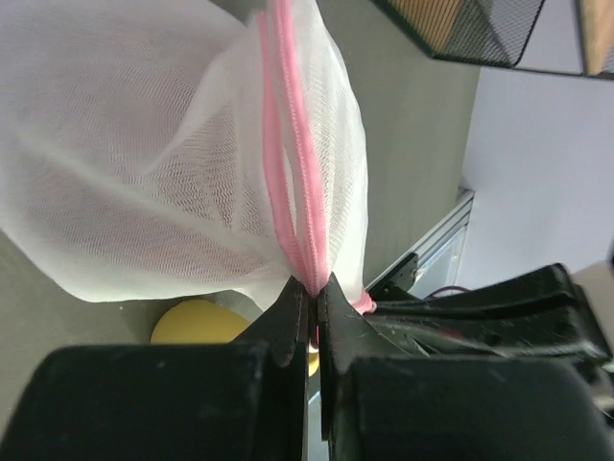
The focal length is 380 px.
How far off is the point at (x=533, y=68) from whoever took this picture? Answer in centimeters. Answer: Around 36.4 cm.
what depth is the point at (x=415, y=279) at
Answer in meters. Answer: Around 0.647 m.
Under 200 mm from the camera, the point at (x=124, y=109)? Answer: Yes.
